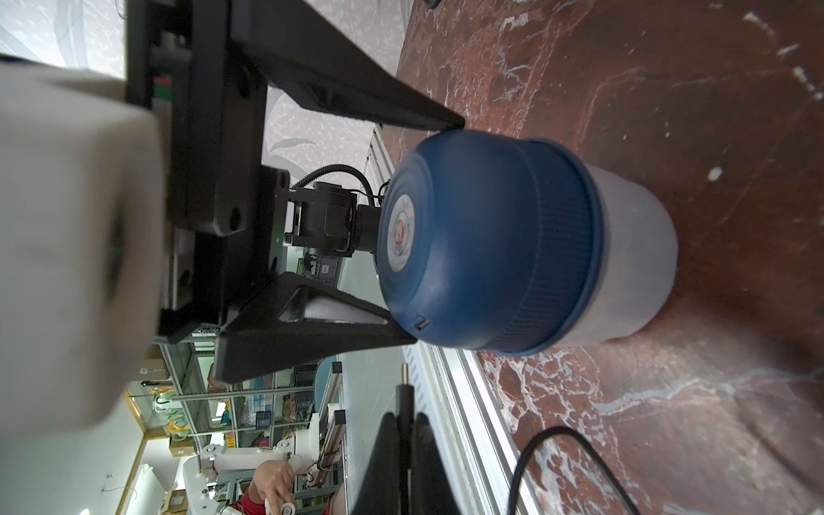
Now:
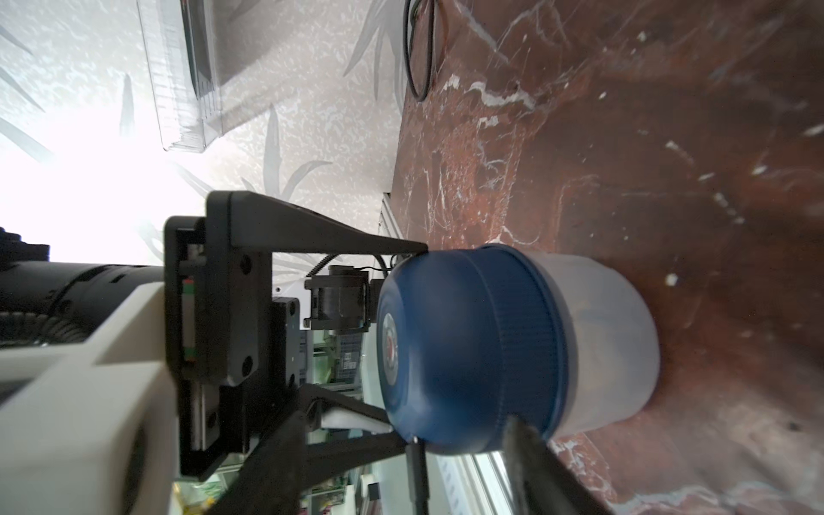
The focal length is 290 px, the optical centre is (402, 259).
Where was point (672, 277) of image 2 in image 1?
[716, 171]
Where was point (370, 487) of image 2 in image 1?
[336, 413]
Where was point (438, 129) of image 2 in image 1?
[451, 40]
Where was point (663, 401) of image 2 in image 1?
[676, 302]
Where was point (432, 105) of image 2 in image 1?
[447, 11]
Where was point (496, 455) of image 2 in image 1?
[475, 372]
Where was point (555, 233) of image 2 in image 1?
[579, 141]
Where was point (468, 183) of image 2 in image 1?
[481, 98]
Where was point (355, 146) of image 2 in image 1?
hidden
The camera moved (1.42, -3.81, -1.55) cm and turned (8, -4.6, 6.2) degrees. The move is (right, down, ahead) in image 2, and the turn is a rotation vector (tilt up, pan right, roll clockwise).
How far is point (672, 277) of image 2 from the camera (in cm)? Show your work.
Match in image 1: (716, 171)
Lens distortion: small
With the camera's turn undone = (716, 171) rotated by (-8, 4.6, -6.2) degrees = (746, 172)
Disparity in y = 172 - 277 = -105 px
Pixels from centre = 172 - 259 = -87 px
Depth = (focal length × move down - pixels from centre × move ahead) / disparity = (290 × (-3.81) - (-87) × (-1.55)) / (-105) = (-1104.9 - 134.85) / (-105) = -1239.75 / (-105) = 11.8 cm
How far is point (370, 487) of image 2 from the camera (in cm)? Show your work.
Match in image 1: (336, 413)
Lens distortion: small, but non-square pixels can throw off triangulation
Estimated depth ≈ 65.5 cm
